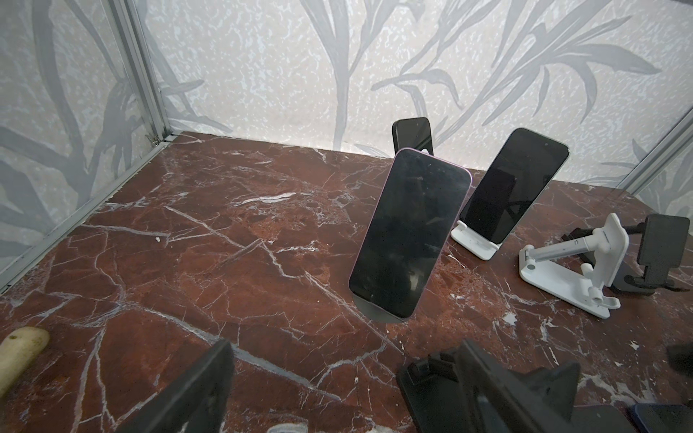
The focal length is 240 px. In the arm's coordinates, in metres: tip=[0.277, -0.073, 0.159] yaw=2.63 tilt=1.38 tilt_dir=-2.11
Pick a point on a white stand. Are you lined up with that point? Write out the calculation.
White stand: at (474, 240)
Where the gripper would land, going straight down: below the image
Error right in the image ≈ 0.232 m
Error up in the image ≈ 0.237 m
Image right, in the arm's axes = (cos(yaw), sin(yaw)) = (cos(2.63), sin(2.63)) = (-0.872, 0.490)
Image up, in the arm's axes = (-sin(yaw), cos(yaw)) = (-0.490, -0.872)
Move = error right * image right + error up * image up = 0.232 * (-0.872, 0.490) + 0.237 * (-0.490, -0.872) = (-0.318, -0.093) m
Goal = tip + move = (0.277, -0.073) + (-0.318, -0.093) = (-0.041, -0.166) m
Distance to move = sqrt((-0.318)^2 + (-0.093)^2) = 0.331 m
Lined up (within 0.02 m)? 0.331 >= 0.02, so no
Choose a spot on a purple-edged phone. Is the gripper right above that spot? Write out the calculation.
Purple-edged phone: at (410, 232)
Where the gripper would land, going straight down: below the image
Error right in the image ≈ 0.071 m
Error up in the image ≈ 0.127 m
Image right, in the arm's axes = (cos(yaw), sin(yaw)) = (cos(2.63), sin(2.63)) = (-0.872, 0.490)
Image up, in the arm's axes = (-sin(yaw), cos(yaw)) = (-0.490, -0.872)
Move = error right * image right + error up * image up = 0.071 * (-0.872, 0.490) + 0.127 * (-0.490, -0.872) = (-0.124, -0.076) m
Goal = tip + move = (0.277, -0.073) + (-0.124, -0.076) = (0.153, -0.149) m
Distance to move = sqrt((-0.124)^2 + (-0.076)^2) = 0.145 m
Lined up (within 0.02 m)? 0.145 >= 0.02, so no
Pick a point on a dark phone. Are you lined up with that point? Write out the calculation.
Dark phone: at (412, 133)
Where the gripper would land, going straight down: below the image
Error right in the image ≈ 0.089 m
Error up in the image ≈ 0.264 m
Image right, in the arm's axes = (cos(yaw), sin(yaw)) = (cos(2.63), sin(2.63)) = (-0.872, 0.490)
Image up, in the arm's axes = (-sin(yaw), cos(yaw)) = (-0.490, -0.872)
Move = error right * image right + error up * image up = 0.089 * (-0.872, 0.490) + 0.264 * (-0.490, -0.872) = (-0.207, -0.187) m
Goal = tip + move = (0.277, -0.073) + (-0.207, -0.187) = (0.070, -0.260) m
Distance to move = sqrt((-0.207)^2 + (-0.187)^2) = 0.279 m
Lined up (within 0.02 m)? 0.279 >= 0.02, so no
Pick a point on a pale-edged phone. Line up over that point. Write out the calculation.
Pale-edged phone: at (513, 187)
Where the gripper would land, going straight down: below the image
Error right in the image ≈ 0.248 m
Error up in the image ≈ 0.247 m
Image right, in the arm's axes = (cos(yaw), sin(yaw)) = (cos(2.63), sin(2.63)) = (-0.872, 0.490)
Image up, in the arm's axes = (-sin(yaw), cos(yaw)) = (-0.490, -0.872)
Move = error right * image right + error up * image up = 0.248 * (-0.872, 0.490) + 0.247 * (-0.490, -0.872) = (-0.337, -0.094) m
Goal = tip + move = (0.277, -0.073) + (-0.337, -0.094) = (-0.060, -0.167) m
Distance to move = sqrt((-0.337)^2 + (-0.094)^2) = 0.350 m
Already lined up (within 0.02 m)? 0.350 >= 0.02, so no
